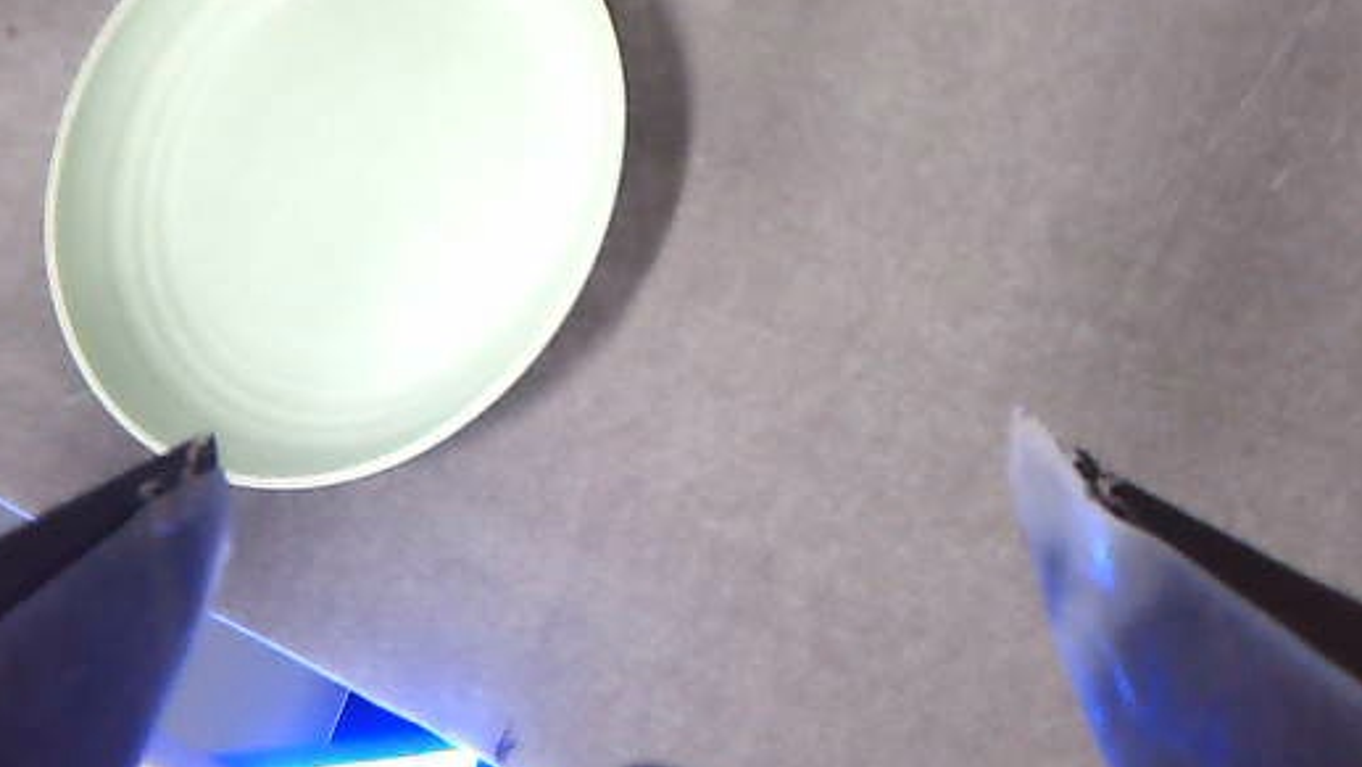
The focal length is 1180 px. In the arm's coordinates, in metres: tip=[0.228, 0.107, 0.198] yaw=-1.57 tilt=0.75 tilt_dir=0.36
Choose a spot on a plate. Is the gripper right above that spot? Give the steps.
Plate: at (333, 167)
Where the gripper would land: (848, 561)
Error right in the image ≈ -0.154 m
Error up in the image ≈ 0.120 m
Image right, in the arm's axes = (cos(yaw), sin(yaw)) = (cos(-1.57), sin(-1.57)) = (0.001, -1.000)
Image up, in the arm's axes = (-sin(yaw), cos(yaw)) = (1.000, 0.001)
Move = error right × image right + error up × image up = -0.154 × (0.001, -1.000) + 0.120 × (1.000, 0.001) = (0.120, 0.154) m
Goal = tip + move = (0.228, 0.107) + (0.120, 0.154) = (0.348, 0.261) m
Length of the move = √(0.120² + 0.154²) = 0.195 m
Lined up (within 0.02 m)? 0.195 ≥ 0.02, so no
